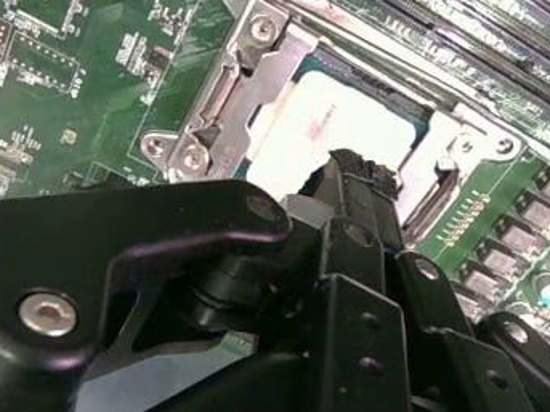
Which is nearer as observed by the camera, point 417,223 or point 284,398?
point 284,398

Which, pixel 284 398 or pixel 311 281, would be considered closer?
pixel 284 398

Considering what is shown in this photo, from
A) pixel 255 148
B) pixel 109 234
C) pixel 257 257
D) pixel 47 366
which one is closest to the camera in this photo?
pixel 47 366

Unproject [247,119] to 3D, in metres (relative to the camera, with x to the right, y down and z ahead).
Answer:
(-0.008, -0.026, 0.191)

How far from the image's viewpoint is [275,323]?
4.36 inches

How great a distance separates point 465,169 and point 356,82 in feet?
0.144

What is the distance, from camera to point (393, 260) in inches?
4.97

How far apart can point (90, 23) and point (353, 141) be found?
0.275 ft

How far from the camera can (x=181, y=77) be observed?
19.4cm

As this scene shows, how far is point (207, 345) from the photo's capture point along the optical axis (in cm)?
11.0

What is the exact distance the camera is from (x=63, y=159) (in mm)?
210

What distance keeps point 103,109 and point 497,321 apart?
5.38 inches

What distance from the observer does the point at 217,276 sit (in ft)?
0.345

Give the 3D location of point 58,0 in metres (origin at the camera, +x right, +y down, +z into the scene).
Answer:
(-0.062, -0.058, 0.186)

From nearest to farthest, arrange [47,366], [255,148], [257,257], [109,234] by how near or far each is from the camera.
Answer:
[47,366] → [109,234] → [257,257] → [255,148]

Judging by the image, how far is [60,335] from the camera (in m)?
0.068

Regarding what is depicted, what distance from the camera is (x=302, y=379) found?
0.083 meters

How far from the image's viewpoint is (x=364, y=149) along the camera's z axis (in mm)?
191

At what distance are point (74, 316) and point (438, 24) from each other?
0.462 ft

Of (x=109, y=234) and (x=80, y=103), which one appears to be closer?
(x=109, y=234)

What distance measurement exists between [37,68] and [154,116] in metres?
0.037

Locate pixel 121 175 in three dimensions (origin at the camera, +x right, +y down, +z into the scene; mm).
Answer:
(-50, -10, 211)

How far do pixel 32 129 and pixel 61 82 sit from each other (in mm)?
20
